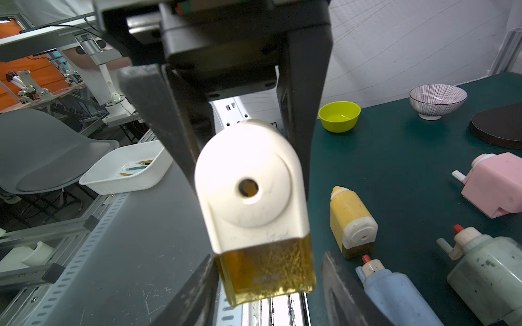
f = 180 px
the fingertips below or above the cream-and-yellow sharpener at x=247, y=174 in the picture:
below
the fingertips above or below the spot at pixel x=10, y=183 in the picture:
below
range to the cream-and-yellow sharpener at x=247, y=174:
71 mm
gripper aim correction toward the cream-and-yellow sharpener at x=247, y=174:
left 8 mm, up 51 mm
